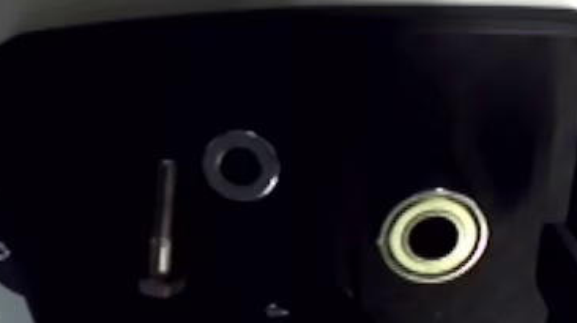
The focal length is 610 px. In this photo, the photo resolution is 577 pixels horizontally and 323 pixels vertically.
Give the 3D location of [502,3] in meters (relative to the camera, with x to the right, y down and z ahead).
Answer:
(0.062, -0.047, 0.167)

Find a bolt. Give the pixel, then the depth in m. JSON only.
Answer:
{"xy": [163, 229], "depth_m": 0.189}

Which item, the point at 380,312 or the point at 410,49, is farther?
the point at 380,312

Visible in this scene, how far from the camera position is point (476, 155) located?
180 millimetres

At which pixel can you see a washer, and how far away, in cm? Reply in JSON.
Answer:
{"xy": [213, 167], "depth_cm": 18.6}

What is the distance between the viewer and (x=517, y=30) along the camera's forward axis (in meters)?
0.16

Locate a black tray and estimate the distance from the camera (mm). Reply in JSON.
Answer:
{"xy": [73, 120], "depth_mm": 184}

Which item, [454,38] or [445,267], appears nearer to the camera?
[454,38]

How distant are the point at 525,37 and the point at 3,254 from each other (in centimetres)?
19.2

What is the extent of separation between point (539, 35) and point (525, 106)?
0.074 ft

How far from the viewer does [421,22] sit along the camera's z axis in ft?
0.53

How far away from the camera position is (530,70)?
0.17 meters

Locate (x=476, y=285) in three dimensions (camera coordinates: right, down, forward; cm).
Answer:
(6.5, 4.3, 20.1)

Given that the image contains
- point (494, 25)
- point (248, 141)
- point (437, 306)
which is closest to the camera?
point (494, 25)

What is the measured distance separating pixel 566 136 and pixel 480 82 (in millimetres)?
35

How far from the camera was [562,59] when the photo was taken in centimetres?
16.6

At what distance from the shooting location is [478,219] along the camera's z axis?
183mm

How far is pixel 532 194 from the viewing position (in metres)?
0.18

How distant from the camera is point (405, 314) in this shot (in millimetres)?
207
